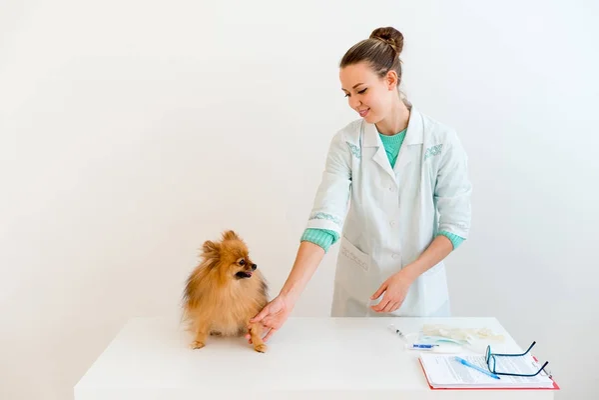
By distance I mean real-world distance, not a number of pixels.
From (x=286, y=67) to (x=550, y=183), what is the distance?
4.46 feet

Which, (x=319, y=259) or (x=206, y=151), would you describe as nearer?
(x=319, y=259)

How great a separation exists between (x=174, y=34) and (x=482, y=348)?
1.84m

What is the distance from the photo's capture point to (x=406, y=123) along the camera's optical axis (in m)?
2.10

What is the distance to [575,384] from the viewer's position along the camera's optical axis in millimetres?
2969

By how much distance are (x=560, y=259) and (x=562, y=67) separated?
2.99 feet

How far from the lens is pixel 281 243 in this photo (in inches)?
111

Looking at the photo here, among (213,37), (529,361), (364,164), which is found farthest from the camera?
(213,37)

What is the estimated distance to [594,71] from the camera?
8.89 ft

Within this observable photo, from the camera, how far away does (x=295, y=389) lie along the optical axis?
1486 mm

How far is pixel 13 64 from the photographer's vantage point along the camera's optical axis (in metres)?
2.63

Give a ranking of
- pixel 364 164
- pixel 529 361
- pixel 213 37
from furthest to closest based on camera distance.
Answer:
pixel 213 37
pixel 364 164
pixel 529 361

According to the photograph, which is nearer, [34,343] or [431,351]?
[431,351]

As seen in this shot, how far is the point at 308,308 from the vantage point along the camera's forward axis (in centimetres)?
292

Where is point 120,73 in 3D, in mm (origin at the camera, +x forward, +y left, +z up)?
(2654, 806, 568)

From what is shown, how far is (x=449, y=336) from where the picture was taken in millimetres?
1795

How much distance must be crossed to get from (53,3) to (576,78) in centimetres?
238

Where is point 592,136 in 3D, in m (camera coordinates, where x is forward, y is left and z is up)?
(2.76, -1.37, 0.30)

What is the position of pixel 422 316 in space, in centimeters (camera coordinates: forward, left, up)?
(209, -44, -41)

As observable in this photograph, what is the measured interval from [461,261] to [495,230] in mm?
219

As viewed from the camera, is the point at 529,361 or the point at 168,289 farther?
the point at 168,289

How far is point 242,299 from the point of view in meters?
1.70

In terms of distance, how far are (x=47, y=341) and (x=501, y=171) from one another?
2340 millimetres
